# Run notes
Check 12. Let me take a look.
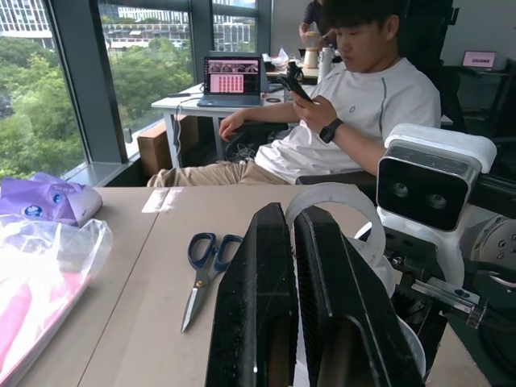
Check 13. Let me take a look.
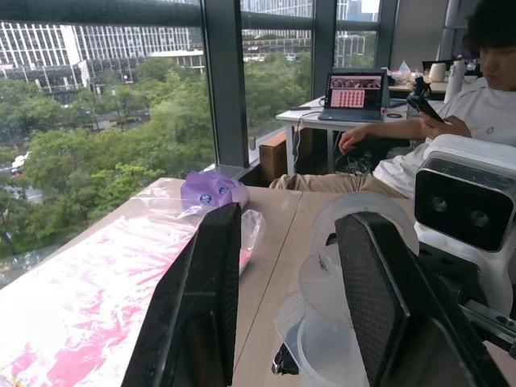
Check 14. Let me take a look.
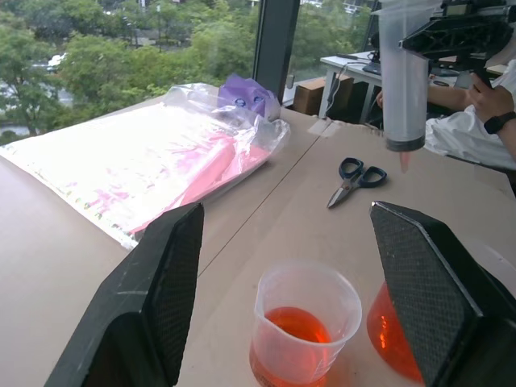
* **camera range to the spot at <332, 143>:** 67.0 centimetres
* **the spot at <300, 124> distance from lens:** 74.2 centimetres
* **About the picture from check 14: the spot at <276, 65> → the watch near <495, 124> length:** 54.5 centimetres
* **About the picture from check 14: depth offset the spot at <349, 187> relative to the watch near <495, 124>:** -20.0 centimetres
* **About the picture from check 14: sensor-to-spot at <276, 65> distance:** 88.4 centimetres
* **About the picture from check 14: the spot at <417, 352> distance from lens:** 7.4 centimetres
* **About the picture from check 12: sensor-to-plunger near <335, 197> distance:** 10.2 centimetres
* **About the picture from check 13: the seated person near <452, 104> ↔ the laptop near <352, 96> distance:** 57.6 centimetres
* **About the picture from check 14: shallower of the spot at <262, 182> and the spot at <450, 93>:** The spot at <262, 182>
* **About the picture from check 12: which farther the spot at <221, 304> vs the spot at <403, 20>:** The spot at <403, 20>
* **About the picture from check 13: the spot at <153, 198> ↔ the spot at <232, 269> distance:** 57.1 centimetres
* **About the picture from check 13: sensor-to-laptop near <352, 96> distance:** 152.3 centimetres
